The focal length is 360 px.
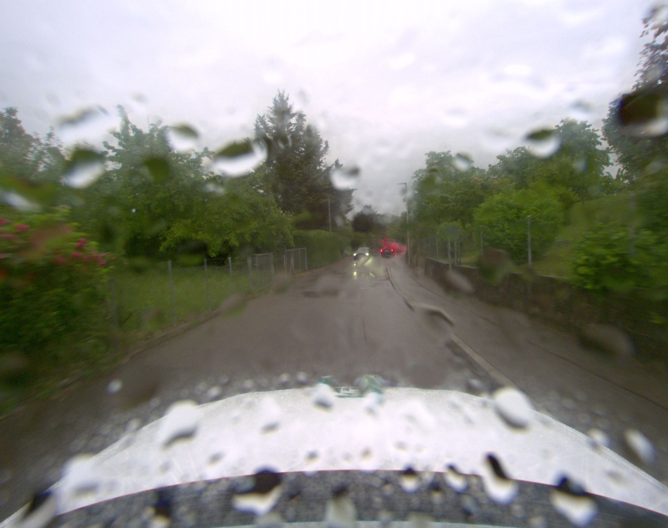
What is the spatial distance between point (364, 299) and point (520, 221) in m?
4.72

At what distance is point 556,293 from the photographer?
5.76 metres

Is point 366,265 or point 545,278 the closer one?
point 545,278

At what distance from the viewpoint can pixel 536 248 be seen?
31.4ft

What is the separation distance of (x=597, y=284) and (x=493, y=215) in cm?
493

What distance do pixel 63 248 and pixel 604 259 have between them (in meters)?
6.18

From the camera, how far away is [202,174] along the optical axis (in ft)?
57.2

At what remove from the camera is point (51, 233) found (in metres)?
3.83

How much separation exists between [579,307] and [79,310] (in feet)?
21.8

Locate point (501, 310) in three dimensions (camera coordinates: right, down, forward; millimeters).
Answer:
(3574, 964, 7641)

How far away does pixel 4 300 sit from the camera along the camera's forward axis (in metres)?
3.58

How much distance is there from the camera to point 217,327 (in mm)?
7230

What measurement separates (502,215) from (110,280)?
861 centimetres

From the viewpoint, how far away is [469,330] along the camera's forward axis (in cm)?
594

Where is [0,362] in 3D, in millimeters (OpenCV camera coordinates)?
(-3267, 949, 3707)

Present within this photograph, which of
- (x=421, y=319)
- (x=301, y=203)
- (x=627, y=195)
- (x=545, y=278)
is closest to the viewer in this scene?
(x=627, y=195)

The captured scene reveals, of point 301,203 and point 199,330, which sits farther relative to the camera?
point 301,203

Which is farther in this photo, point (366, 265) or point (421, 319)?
point (366, 265)

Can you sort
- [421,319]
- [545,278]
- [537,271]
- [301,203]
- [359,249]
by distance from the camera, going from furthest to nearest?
[359,249], [301,203], [421,319], [537,271], [545,278]

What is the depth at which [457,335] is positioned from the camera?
5.82m

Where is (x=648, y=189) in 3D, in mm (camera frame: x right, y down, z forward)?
(4361, -1015, 4851)

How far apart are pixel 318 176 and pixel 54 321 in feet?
141

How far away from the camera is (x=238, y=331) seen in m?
6.86
